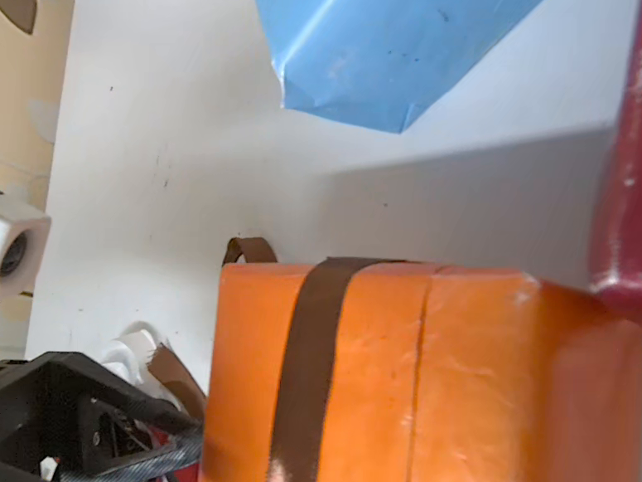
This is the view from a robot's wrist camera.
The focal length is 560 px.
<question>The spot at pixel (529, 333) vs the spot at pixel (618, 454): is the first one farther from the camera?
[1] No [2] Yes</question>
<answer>1</answer>
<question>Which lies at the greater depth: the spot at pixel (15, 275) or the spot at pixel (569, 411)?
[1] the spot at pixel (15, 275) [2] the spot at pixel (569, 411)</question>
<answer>1</answer>
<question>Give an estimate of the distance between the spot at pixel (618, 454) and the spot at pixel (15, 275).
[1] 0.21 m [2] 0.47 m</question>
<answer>1</answer>
